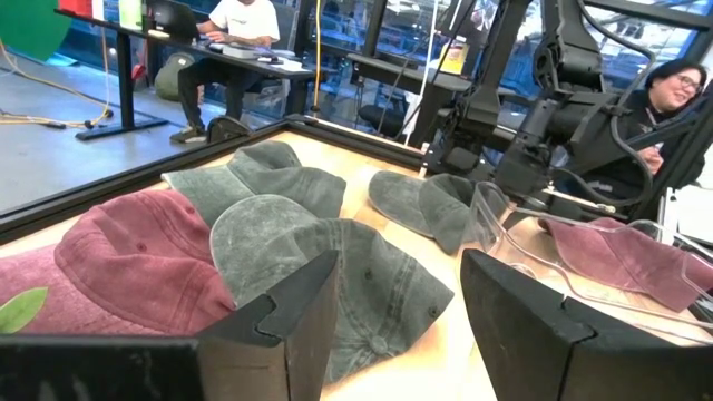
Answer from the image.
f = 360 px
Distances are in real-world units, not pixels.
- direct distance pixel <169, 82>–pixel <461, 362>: 2896 mm
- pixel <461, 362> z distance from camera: 309 mm
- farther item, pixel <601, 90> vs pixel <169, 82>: pixel <169, 82>
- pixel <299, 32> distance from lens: 2377 mm
